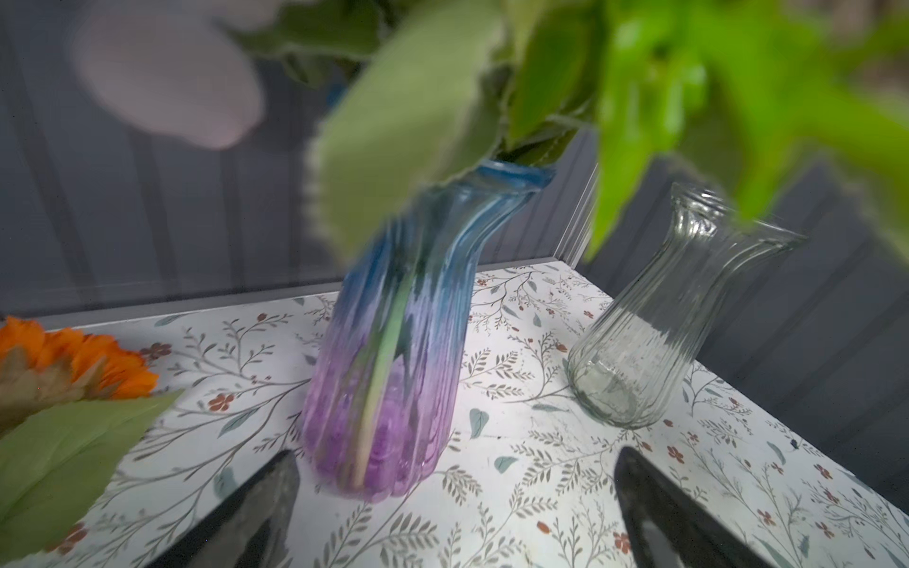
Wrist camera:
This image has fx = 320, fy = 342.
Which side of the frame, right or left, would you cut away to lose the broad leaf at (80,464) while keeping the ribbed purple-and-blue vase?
Left.
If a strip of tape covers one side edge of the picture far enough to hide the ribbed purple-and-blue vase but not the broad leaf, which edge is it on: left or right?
Right.
